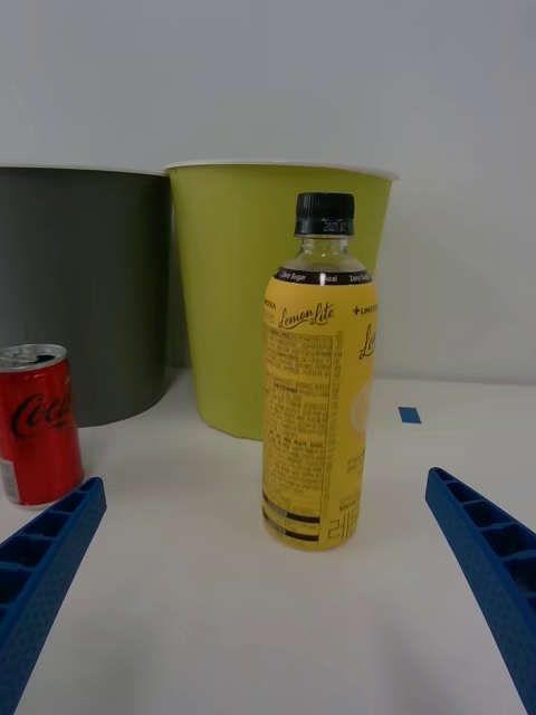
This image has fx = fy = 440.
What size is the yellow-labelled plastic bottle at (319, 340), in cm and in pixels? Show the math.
Actual size ≈ 20.4 cm
Opposite edges: (318, 549), (321, 193)
Size in the image = √((321 - 318)² + (549 - 193)²) = 356 px
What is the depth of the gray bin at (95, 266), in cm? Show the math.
Actual size ≈ 22.8 cm
Opposite edges: (85, 170), (85, 425)
Size in the image = 425 - 170 = 255 px
Distance = focal length × actual size / size in the image = 440 × 22.8 / 255 = 39.3 cm
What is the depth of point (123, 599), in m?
0.234
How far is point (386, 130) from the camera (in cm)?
46.5
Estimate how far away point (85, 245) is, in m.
0.355
